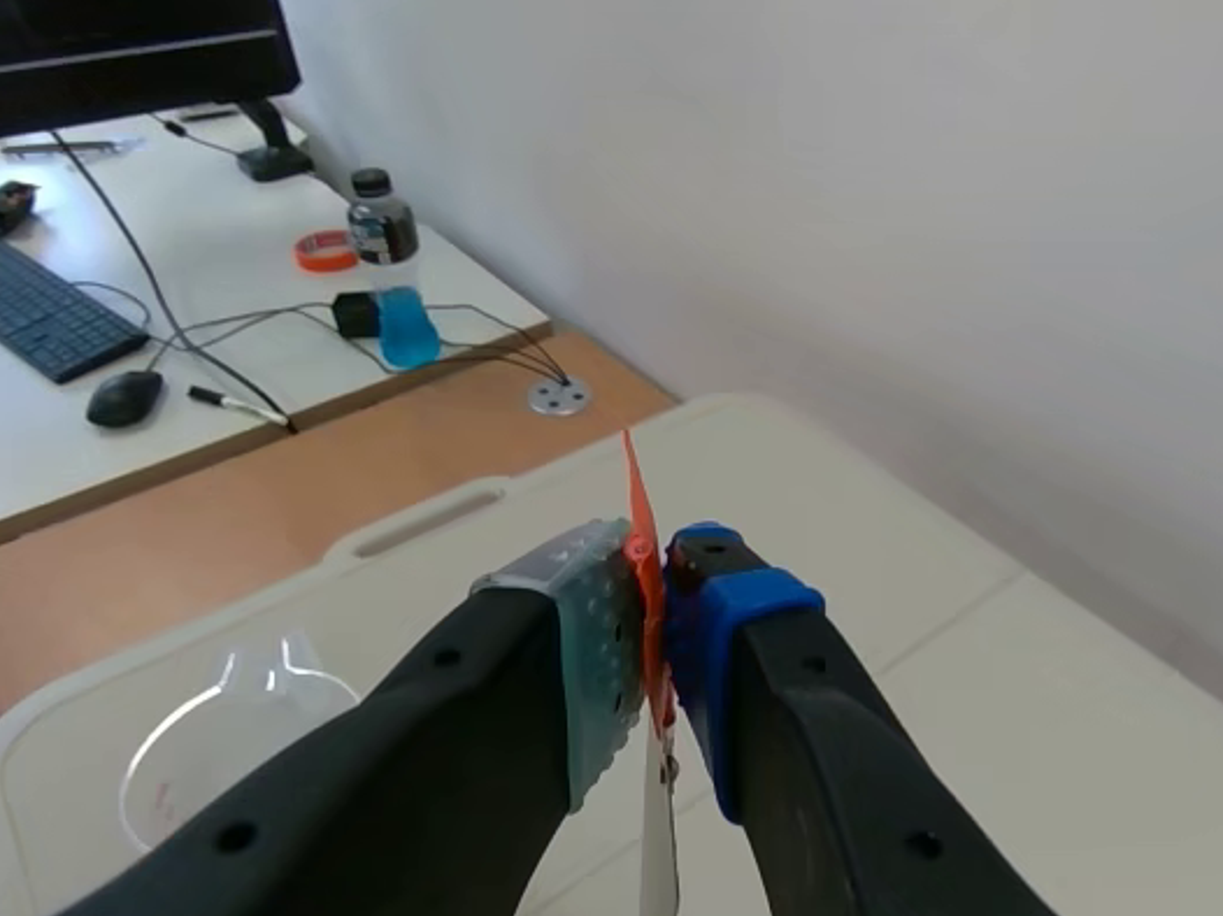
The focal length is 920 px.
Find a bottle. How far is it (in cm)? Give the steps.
Pixel: (384, 226)
Edge pixels: (367, 171), (418, 364)
Size in the image = sqrt((418 - 367)^2 + (364 - 171)^2) = 200 px
Real size ≈ 22.0 cm
Depth = focal length * real size / size in the image = 920 * 22.0 / 200 = 101.2 cm
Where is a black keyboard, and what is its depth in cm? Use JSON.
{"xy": [47, 321], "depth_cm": 109.5}
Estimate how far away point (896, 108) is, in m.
0.660
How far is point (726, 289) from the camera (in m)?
0.909
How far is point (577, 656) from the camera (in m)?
0.107
